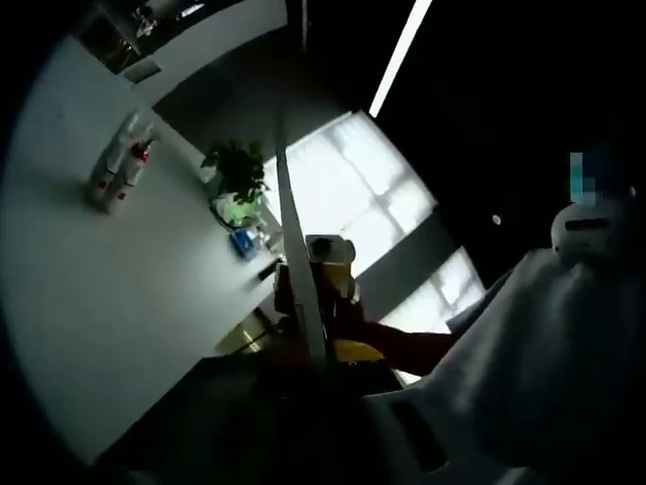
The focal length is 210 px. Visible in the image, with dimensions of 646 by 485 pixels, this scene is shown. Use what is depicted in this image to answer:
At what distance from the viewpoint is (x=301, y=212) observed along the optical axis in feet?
8.287

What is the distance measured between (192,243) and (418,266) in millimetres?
2640

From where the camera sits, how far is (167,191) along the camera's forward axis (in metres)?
0.529

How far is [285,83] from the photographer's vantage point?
7.880ft

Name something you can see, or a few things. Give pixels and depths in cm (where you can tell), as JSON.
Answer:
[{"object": "white-sleeved person", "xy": [545, 354]}, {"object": "plant", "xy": [237, 170], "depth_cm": 97.5}]

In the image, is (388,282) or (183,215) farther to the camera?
(388,282)

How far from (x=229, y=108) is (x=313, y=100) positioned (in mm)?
1163

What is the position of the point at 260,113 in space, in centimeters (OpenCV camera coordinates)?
(-87.2, -169.5, 236.4)

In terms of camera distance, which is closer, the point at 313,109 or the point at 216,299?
the point at 216,299

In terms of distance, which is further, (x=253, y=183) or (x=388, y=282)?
(x=388, y=282)

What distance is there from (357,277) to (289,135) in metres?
1.962

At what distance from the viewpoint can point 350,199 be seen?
8.481 feet

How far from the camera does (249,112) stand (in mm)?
2340

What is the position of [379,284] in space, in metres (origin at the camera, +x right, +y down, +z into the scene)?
(0.640, 0.516, 2.558)

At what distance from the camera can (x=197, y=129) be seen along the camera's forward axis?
2.215 metres

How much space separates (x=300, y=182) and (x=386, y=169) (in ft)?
3.716

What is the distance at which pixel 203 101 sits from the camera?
215.7 centimetres

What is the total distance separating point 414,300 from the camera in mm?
2611
